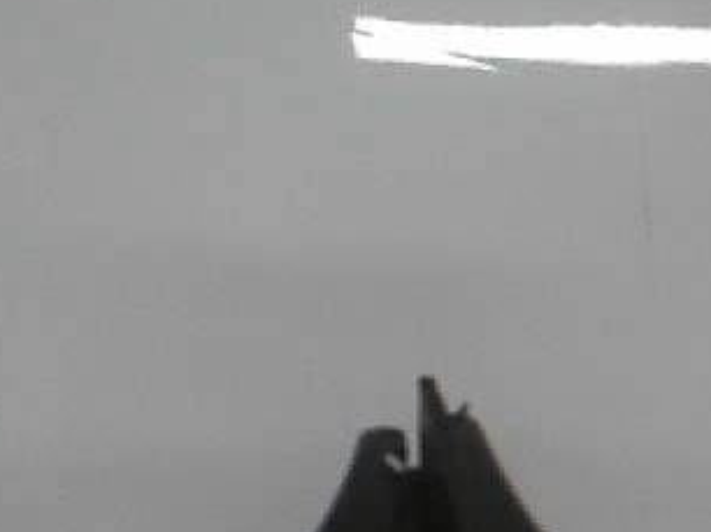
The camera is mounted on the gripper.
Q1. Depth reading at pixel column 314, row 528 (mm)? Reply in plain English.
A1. Close to 363 mm.

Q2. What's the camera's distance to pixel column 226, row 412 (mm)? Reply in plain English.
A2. Approximately 361 mm.

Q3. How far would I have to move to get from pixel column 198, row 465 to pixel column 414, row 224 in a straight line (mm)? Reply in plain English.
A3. I'd say 101 mm.

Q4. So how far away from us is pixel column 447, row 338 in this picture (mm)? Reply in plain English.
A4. It's roughly 352 mm from the lens.

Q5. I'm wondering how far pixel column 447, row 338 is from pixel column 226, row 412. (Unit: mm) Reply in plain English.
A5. Approximately 72 mm.

